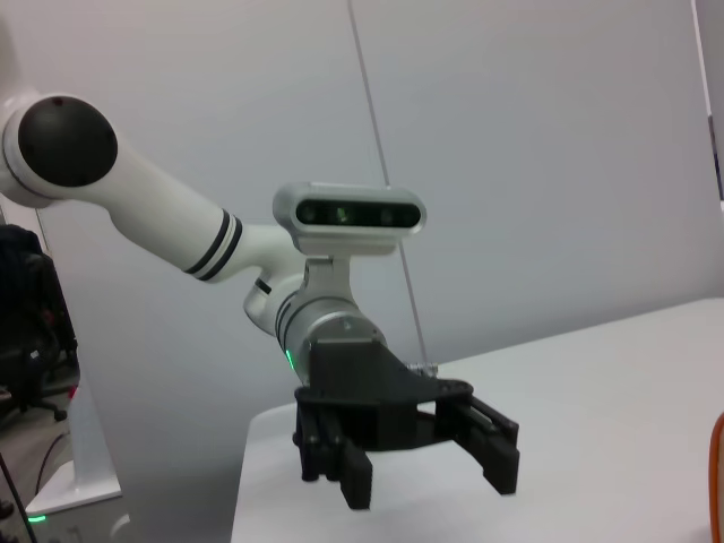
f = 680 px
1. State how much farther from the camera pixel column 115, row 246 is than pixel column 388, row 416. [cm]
46.1
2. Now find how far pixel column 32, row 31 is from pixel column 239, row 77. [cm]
23.9
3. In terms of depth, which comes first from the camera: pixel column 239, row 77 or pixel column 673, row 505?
pixel column 673, row 505
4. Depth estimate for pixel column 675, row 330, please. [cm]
86.0
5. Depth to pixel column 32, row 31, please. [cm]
80.0
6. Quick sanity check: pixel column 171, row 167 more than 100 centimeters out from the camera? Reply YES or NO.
NO
